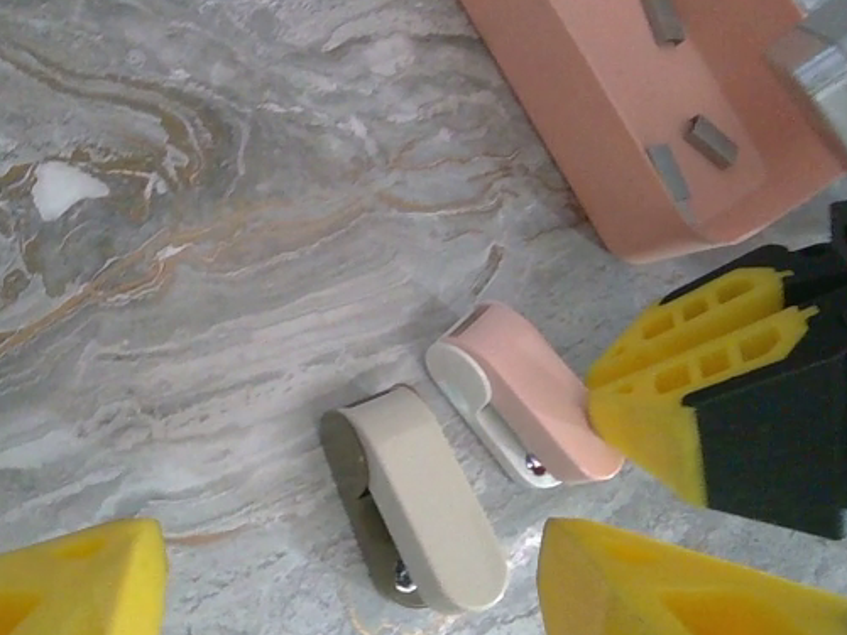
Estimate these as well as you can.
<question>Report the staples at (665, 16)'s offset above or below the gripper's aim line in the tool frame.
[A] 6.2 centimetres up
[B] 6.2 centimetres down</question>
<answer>[A] 6.2 centimetres up</answer>
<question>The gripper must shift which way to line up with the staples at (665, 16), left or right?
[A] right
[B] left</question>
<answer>[A] right</answer>
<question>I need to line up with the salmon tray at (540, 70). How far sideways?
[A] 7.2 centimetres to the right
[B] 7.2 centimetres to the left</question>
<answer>[A] 7.2 centimetres to the right</answer>
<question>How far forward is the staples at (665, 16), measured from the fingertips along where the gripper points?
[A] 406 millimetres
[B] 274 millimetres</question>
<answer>[B] 274 millimetres</answer>
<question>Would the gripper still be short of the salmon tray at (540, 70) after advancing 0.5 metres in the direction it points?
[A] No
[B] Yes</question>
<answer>[A] No</answer>
